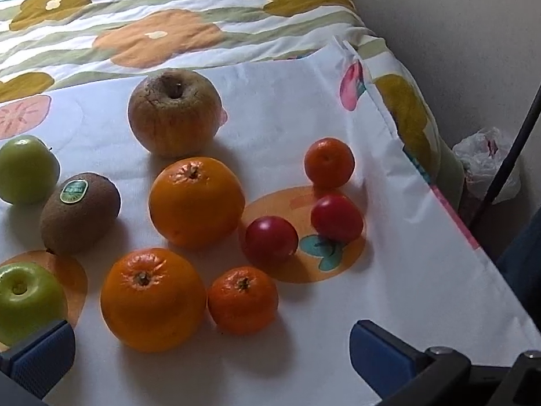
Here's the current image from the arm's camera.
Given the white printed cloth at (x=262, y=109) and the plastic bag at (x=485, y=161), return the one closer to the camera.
the white printed cloth

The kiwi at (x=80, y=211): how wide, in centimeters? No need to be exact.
5 cm

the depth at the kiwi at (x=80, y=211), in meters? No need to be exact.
0.27 m

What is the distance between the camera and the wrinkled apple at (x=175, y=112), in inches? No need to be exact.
12 in

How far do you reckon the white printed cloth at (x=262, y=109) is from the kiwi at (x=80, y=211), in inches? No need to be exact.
8 in

